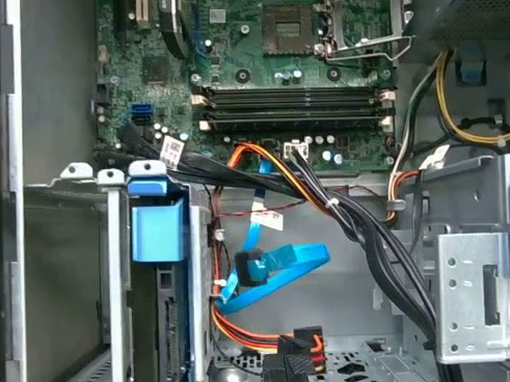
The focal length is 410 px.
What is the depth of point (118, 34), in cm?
33.5
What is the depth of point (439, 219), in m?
0.264
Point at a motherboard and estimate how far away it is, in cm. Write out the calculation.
Location: (213, 64)
Edges: (98, 67), (393, 67)
Size in pixels = 393 - 98 = 295 px
Physical size ≈ 24.2 cm
Depth = focal length · physical size / size in pixels = 410 · 24.2 / 295 = 33.6 cm
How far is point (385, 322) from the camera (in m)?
0.352
